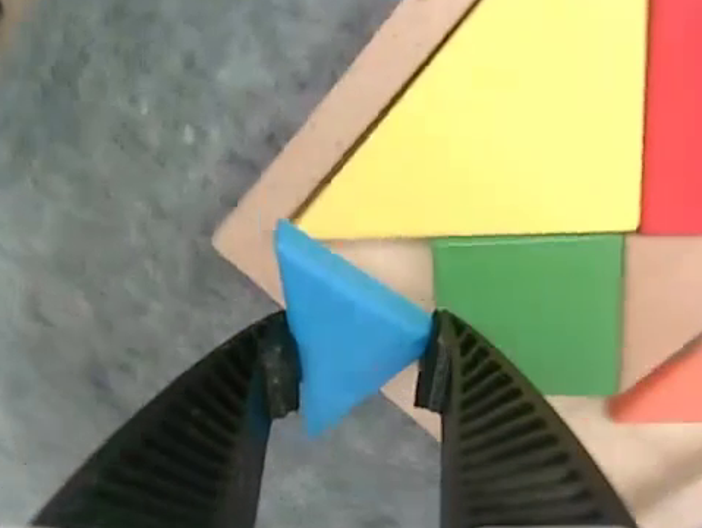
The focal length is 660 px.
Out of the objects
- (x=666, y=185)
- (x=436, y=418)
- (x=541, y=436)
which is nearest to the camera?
(x=541, y=436)

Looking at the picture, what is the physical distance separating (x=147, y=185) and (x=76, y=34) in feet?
0.111

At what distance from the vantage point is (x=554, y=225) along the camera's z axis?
0.126 m

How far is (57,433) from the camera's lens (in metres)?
0.182

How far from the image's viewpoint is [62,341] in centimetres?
16.9

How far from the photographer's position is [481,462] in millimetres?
93

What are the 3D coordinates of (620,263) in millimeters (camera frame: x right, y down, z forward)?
(52, 0, 126)

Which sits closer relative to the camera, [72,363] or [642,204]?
[642,204]

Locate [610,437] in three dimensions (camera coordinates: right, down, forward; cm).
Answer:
(6.0, 4.0, 15.4)

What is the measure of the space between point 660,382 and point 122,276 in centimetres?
12.1

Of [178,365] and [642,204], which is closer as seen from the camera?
[642,204]

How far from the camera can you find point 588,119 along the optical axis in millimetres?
117

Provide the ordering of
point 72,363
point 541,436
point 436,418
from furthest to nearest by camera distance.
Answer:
point 72,363
point 436,418
point 541,436

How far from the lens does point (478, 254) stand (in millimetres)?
130

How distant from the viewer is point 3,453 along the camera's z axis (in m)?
0.188

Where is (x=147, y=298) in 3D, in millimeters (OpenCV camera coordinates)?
(-48, 8, 159)

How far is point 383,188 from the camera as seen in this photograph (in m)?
0.130

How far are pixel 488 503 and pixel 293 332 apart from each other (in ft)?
0.162

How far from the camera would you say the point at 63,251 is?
6.23 inches

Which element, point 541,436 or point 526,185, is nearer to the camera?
point 541,436

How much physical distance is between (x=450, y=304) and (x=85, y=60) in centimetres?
9.2

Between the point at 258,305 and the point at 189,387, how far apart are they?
0.053 m

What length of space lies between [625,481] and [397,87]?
0.107 metres
